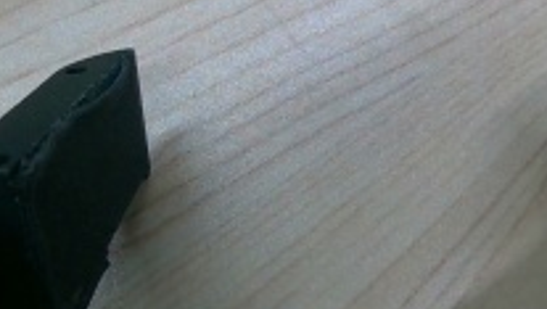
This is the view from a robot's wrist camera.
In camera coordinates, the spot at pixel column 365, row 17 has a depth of 11 centimetres.
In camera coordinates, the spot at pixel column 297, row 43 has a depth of 11 centimetres.
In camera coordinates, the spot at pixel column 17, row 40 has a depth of 11 centimetres.
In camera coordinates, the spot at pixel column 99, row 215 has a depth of 8 centimetres.
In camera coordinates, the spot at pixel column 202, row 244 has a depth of 10 centimetres.
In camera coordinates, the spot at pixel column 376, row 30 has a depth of 11 centimetres.
